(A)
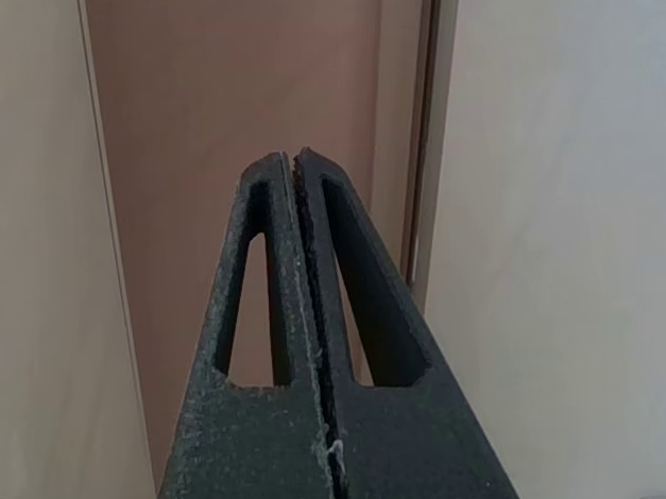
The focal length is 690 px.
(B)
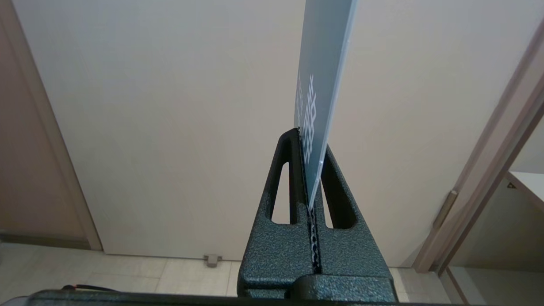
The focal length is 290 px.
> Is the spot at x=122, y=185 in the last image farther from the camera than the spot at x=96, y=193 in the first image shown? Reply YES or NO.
YES.
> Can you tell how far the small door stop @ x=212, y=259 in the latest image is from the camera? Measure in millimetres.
808
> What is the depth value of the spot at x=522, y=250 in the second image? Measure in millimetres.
742
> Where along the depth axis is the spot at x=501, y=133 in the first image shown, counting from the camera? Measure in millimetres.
611
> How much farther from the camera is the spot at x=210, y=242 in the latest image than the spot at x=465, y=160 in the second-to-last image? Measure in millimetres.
170
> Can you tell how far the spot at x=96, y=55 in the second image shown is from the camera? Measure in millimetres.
526
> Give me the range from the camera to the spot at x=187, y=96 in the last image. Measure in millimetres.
564
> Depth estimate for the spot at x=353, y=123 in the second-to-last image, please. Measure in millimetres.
618
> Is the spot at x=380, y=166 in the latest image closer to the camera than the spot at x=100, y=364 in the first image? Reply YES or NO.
NO.
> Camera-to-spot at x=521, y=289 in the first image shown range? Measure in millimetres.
706
